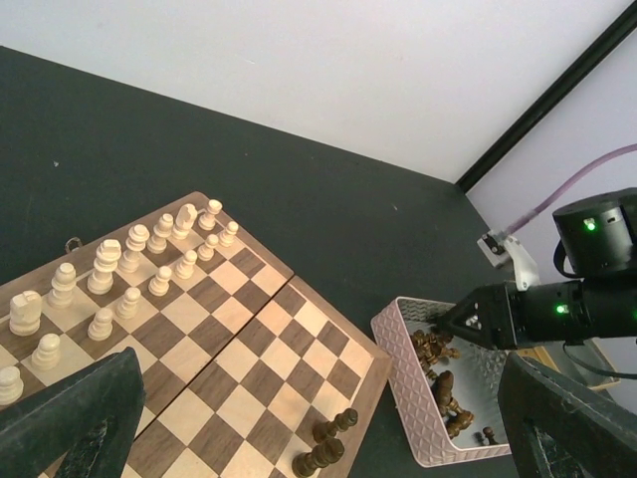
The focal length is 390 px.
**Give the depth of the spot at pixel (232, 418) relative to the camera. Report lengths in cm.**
29.3 cm

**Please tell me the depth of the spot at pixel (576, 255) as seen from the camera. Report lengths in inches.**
13.3 in

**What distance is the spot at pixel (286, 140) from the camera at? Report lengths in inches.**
26.2 in

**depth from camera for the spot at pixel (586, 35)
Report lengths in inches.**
29.9 in

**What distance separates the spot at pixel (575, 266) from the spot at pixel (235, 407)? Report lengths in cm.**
31.6 cm

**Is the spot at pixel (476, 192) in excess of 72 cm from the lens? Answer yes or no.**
yes

